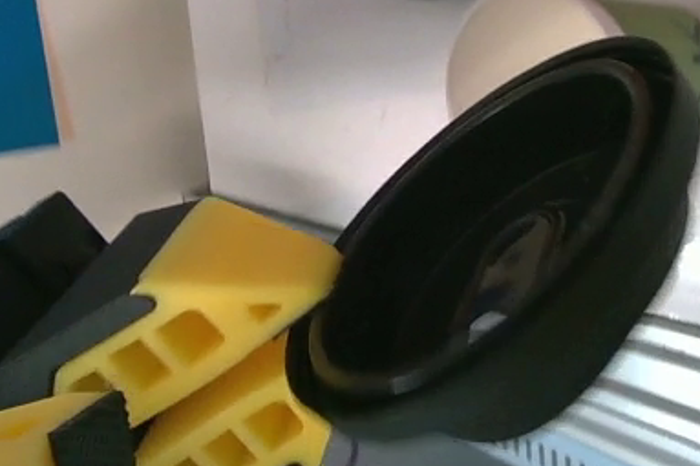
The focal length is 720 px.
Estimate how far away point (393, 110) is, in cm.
51.5
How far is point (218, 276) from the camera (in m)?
0.14
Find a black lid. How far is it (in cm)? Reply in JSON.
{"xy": [510, 254], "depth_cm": 14.3}
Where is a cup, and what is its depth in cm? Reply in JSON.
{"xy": [527, 21], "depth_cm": 27.7}
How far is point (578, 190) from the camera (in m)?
0.14
